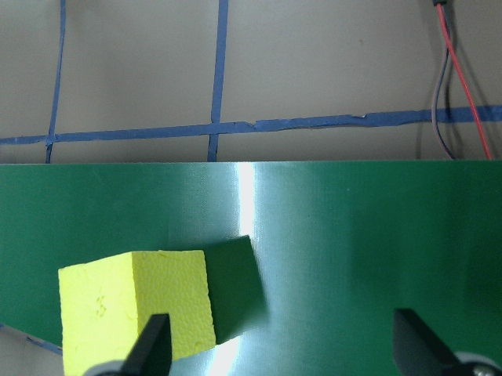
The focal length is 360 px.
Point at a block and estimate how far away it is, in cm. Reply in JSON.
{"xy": [137, 312], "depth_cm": 18.7}
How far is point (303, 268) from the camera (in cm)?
20.0
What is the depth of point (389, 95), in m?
0.254
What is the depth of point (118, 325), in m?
0.193
